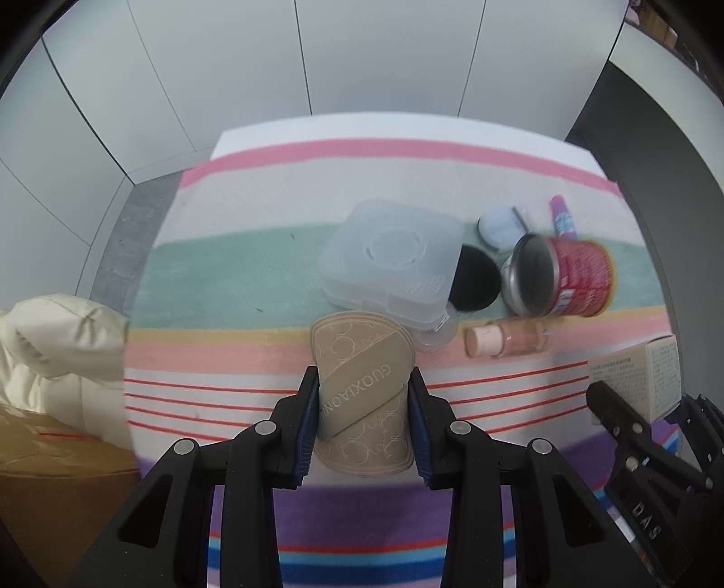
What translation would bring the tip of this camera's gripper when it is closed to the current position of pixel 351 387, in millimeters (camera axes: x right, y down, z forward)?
(-4, -3, -23)

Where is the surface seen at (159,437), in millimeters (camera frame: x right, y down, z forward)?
(-156, 102, 157)

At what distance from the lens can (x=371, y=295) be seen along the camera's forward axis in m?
0.16

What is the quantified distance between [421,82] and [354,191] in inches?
26.83

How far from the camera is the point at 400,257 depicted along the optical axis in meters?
0.16

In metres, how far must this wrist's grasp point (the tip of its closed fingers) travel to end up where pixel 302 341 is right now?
0.07

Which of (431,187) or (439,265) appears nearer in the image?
(439,265)

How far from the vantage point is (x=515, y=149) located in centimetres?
25.6

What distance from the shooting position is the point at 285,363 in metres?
0.18

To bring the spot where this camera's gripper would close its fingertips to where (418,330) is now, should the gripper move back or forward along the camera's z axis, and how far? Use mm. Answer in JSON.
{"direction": "forward", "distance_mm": 45}

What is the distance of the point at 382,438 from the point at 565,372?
172 millimetres

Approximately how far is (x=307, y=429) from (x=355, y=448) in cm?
2.3

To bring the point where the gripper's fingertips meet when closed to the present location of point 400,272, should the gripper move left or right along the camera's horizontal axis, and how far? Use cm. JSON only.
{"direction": "right", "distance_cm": 2.3}

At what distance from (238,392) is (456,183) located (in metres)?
0.25

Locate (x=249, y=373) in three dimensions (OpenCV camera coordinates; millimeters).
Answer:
(-76, 46, 176)

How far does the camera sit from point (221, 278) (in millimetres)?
200

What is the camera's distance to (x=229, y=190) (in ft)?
0.76

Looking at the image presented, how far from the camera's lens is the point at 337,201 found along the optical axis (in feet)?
0.73

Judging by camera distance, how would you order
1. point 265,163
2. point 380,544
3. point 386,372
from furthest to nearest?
point 265,163, point 380,544, point 386,372

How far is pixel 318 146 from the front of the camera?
249 millimetres

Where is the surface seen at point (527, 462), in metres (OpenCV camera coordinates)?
(0.048, 0.045, 0.060)

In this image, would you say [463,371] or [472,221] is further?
[472,221]

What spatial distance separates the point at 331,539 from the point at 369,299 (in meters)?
0.17

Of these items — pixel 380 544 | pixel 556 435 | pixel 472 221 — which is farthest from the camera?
pixel 472 221

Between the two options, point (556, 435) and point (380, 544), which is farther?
point (556, 435)

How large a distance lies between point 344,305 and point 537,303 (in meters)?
0.13

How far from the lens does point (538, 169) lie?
9.68 inches
